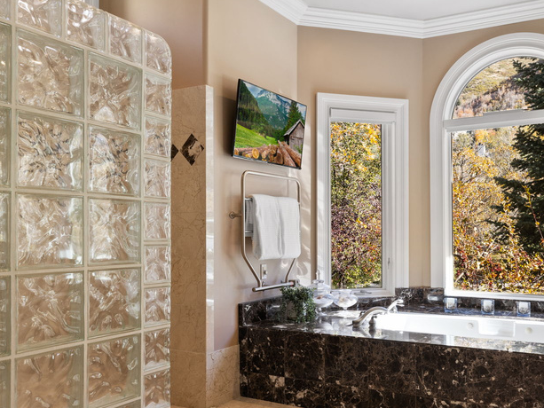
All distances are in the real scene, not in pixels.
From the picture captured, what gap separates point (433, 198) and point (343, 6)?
5.10ft

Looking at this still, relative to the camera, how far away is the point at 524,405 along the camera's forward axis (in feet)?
8.33

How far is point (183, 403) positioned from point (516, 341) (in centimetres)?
194

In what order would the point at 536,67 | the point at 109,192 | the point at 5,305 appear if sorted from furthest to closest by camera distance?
the point at 536,67, the point at 109,192, the point at 5,305

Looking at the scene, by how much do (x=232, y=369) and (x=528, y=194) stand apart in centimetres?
242

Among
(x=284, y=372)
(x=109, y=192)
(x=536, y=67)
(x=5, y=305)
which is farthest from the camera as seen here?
(x=536, y=67)

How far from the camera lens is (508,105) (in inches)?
158

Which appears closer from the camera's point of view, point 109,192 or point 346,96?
point 109,192

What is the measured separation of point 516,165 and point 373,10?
5.09 feet

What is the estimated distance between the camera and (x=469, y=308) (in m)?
3.98

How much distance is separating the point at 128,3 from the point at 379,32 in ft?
5.93

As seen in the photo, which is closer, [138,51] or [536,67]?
[138,51]

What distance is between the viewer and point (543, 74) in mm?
3910

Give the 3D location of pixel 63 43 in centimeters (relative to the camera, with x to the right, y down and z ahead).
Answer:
(-74, -58, 215)

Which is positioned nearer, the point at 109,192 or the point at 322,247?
the point at 109,192

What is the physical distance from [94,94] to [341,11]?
2480 millimetres

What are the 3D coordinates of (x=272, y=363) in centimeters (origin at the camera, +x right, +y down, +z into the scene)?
(0, 95, 334)

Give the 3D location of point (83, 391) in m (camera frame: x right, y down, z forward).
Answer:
(-0.69, 0.70, 2.14)

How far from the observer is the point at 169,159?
2562mm

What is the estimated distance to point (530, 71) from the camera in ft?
13.0

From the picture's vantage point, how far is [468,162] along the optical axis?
13.7 ft

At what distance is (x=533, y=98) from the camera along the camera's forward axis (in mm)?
3932

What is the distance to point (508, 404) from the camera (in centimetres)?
258
